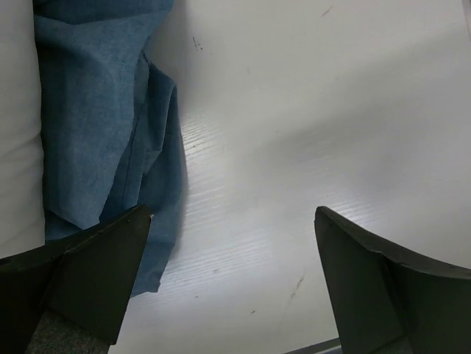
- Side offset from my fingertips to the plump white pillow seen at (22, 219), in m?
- Roughly 0.138 meters left for the plump white pillow seen at (22, 219).
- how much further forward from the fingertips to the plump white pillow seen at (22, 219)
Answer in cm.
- 1.6 centimeters along the approach axis.
